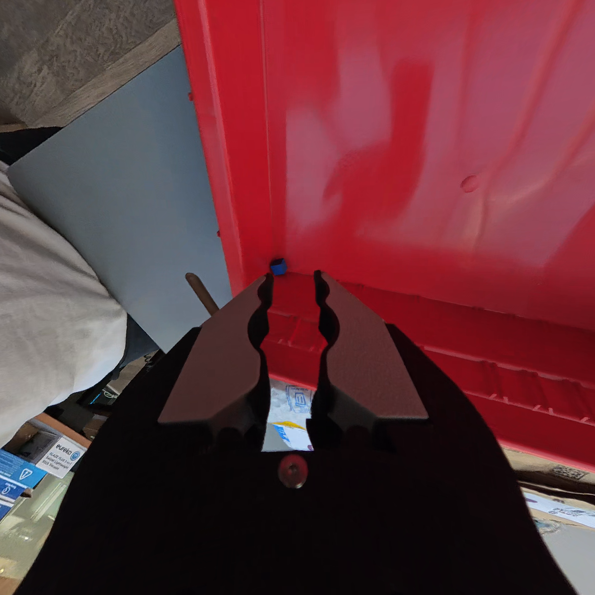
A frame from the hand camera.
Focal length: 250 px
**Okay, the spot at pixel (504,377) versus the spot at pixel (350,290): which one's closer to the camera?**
spot at pixel (504,377)

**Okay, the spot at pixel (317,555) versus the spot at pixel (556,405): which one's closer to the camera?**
spot at pixel (317,555)

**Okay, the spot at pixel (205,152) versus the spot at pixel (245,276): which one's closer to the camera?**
spot at pixel (205,152)

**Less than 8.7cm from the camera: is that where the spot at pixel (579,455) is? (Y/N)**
N

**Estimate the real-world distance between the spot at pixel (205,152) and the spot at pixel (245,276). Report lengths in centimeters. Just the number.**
8.5

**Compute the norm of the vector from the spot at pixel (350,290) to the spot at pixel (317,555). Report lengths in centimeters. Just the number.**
18.9

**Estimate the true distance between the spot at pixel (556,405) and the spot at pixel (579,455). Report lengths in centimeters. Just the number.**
2.6

